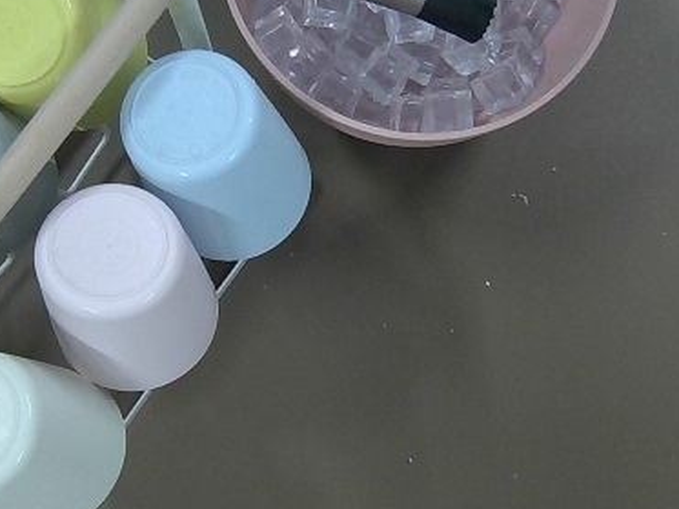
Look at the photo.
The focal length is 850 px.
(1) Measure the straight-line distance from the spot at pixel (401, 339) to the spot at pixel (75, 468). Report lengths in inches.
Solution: 8.1 in.
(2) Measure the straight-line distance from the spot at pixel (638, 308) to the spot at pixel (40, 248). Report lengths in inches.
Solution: 13.3 in.
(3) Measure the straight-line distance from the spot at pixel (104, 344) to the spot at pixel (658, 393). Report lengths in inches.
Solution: 12.5 in.
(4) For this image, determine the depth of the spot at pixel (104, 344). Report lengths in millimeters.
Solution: 336 mm.
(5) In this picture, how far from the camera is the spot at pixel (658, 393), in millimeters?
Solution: 486 mm.
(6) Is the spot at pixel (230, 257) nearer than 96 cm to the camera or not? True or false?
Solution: True.
